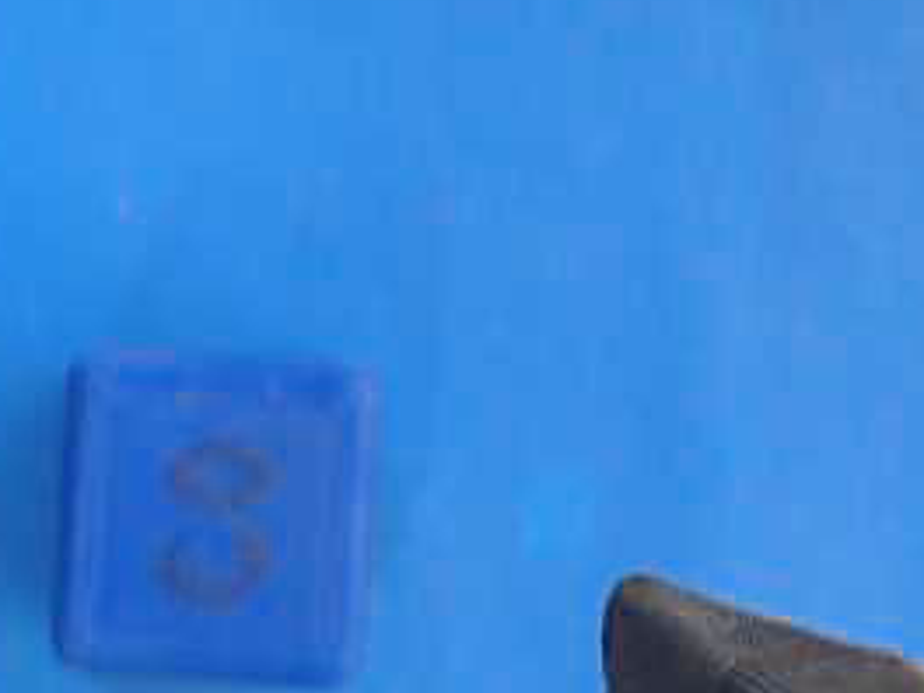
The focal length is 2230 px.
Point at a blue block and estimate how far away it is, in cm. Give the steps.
Location: (215, 516)
Edge pixels: (208, 677), (221, 355)
Span in pixels = √((221 - 208)² + (677 - 355)²) = 322 px
Actual span ≈ 4.0 cm
Distance from the camera = focal length × actual span / span in pixels = 2230 × 4.0 / 322 = 27.7 cm
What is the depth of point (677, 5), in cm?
30.6
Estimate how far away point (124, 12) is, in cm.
30.6
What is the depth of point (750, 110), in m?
0.307
